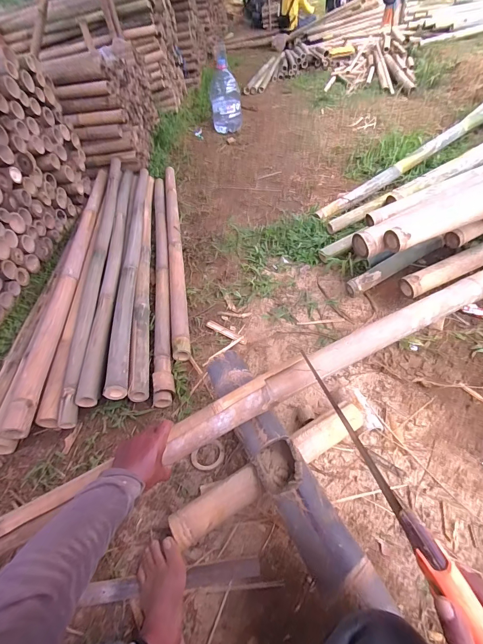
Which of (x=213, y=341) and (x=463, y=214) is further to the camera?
(x=213, y=341)

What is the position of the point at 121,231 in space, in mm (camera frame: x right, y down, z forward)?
(-571, -431, 1505)

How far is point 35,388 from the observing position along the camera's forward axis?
879 mm

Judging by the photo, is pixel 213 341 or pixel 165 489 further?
pixel 213 341

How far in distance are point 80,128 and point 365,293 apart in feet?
6.41

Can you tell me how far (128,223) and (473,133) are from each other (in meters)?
2.28

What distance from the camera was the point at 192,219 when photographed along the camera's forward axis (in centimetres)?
178.5

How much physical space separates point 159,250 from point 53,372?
73.7cm

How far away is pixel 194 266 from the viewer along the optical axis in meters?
1.39

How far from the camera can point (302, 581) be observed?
0.61 m

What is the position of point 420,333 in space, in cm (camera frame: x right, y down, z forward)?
(58.4, 3.6, 102.6)

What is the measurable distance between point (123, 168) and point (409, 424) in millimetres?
2113

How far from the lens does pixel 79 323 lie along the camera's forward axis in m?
1.06

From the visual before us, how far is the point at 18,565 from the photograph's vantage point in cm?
30.0

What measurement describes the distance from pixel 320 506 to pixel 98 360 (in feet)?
2.32

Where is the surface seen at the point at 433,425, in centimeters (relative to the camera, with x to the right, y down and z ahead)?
(49.7, 26.8, 81.4)

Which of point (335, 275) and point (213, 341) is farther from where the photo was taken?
point (335, 275)

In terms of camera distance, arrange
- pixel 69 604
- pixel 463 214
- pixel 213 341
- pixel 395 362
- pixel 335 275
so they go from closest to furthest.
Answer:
pixel 69 604, pixel 463 214, pixel 395 362, pixel 213 341, pixel 335 275

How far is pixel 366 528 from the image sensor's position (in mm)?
672

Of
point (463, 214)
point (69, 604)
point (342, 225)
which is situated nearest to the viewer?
point (69, 604)

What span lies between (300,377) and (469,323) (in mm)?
737

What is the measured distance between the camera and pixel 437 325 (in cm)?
104.7

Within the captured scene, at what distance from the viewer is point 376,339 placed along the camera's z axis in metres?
0.69
